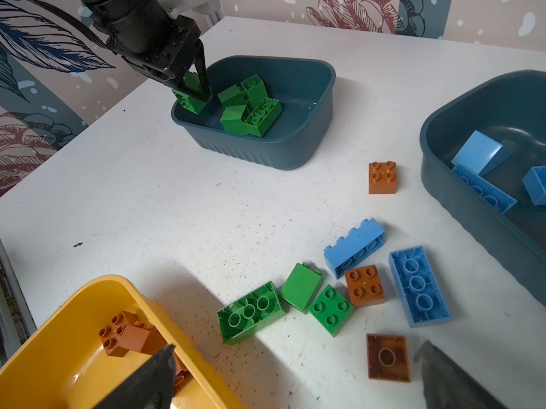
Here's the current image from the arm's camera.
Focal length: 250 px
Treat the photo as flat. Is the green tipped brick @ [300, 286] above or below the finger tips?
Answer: above
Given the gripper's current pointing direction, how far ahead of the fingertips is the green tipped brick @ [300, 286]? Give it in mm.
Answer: 137 millimeters
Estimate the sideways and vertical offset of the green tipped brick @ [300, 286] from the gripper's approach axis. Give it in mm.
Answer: right by 4 millimeters, down by 88 millimeters
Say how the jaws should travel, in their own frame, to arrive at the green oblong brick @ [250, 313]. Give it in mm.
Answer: left by 48 millimeters, down by 114 millimeters, forward by 127 millimeters
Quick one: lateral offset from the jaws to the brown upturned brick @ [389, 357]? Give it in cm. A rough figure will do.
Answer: right by 8 centimeters
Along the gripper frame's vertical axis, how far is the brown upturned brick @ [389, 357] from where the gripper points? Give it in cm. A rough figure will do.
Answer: down by 11 centimeters
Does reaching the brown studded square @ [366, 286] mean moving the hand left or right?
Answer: right
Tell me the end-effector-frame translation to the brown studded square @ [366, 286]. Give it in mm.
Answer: right by 67 millimeters, down by 76 millimeters, forward by 122 millimeters
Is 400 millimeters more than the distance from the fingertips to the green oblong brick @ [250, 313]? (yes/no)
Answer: yes
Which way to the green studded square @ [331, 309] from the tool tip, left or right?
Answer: right
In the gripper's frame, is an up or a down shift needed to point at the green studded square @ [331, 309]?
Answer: down
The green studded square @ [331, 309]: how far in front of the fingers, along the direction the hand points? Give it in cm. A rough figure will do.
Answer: 11 centimeters
